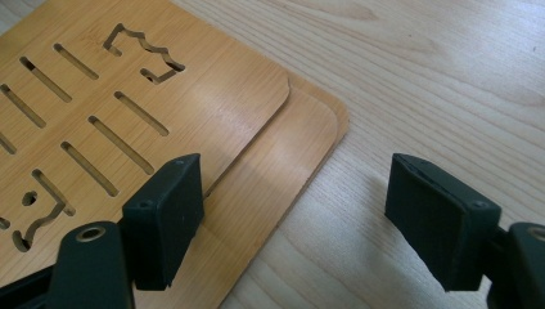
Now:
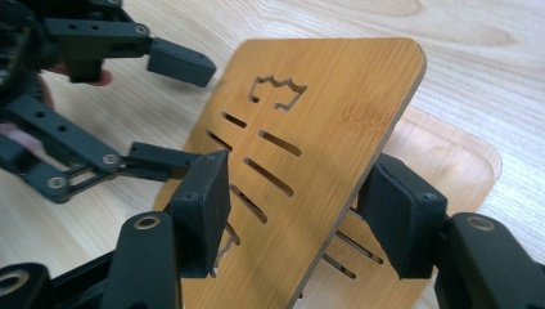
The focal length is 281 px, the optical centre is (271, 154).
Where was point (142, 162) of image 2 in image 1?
moved
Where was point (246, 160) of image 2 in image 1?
moved
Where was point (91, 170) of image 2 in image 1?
moved
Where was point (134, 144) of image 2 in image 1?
moved
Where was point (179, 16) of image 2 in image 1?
out of view
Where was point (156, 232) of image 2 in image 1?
on the gripper
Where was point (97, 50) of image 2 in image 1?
moved
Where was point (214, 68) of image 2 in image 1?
out of view
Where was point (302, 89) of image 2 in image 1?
moved
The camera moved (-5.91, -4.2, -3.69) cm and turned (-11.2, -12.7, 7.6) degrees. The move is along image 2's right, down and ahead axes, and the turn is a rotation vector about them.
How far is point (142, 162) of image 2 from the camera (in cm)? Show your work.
Same point in image 1: it moved, so can't triangulate
Depth by eye ≈ 13.8 cm
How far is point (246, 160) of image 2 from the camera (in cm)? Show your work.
Same point in image 1: it moved, so can't triangulate
Depth by eye ≈ 12.3 cm
